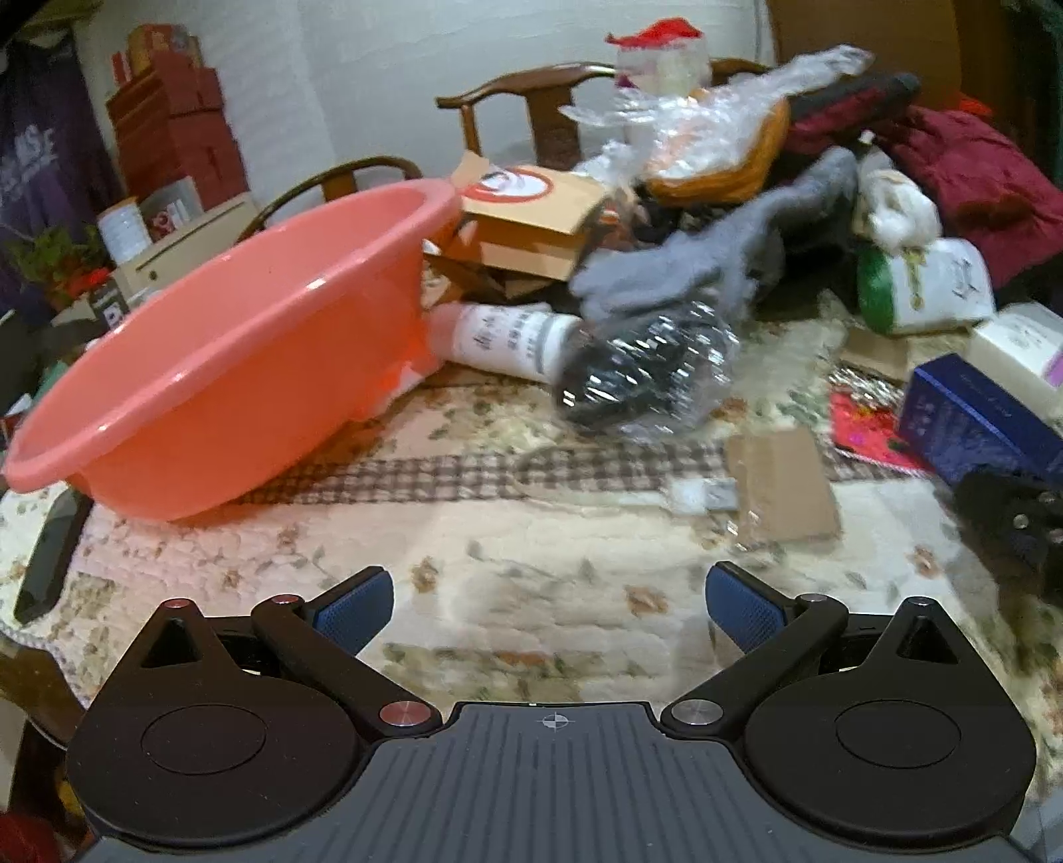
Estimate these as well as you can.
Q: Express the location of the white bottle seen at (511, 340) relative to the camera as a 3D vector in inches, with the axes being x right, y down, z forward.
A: (-0.8, -2.3, 10.1)
